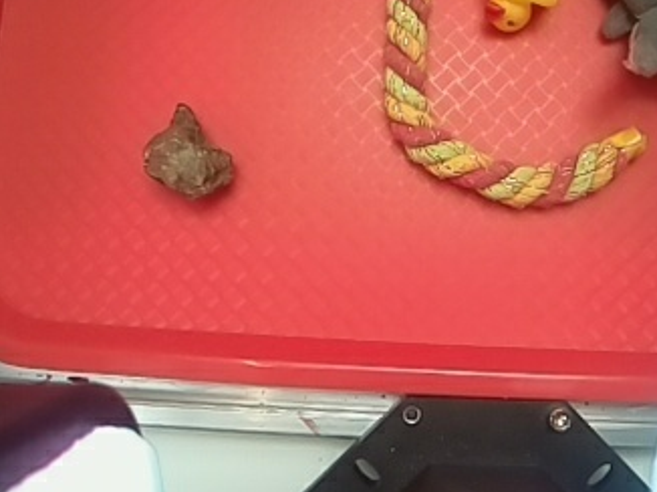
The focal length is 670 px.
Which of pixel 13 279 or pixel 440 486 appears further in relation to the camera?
pixel 13 279

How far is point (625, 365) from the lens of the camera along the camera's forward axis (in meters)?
0.28

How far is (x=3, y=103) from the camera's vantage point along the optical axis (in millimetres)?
318

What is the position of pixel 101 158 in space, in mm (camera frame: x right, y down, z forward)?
(-105, -40, 312)

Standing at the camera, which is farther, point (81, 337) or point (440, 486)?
point (81, 337)

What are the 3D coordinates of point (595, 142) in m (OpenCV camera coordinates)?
(0.118, -0.045, 0.285)

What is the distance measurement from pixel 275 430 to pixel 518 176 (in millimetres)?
153

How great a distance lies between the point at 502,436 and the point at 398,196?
0.11 m

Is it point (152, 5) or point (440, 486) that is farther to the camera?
point (152, 5)

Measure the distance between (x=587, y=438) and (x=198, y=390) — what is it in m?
0.17

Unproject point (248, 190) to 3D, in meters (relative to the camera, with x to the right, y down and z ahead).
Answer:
(-0.036, -0.025, 0.304)

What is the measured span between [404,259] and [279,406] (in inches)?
3.35

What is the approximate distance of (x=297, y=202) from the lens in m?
0.30

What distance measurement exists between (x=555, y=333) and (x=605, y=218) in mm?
55

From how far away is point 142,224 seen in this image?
31.0 cm

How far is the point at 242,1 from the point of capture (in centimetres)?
30.5

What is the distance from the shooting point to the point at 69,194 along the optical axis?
314mm

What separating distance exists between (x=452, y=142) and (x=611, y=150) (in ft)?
0.23

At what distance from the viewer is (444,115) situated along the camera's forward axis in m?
0.29

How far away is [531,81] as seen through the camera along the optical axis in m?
0.29

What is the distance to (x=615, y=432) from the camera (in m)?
0.28
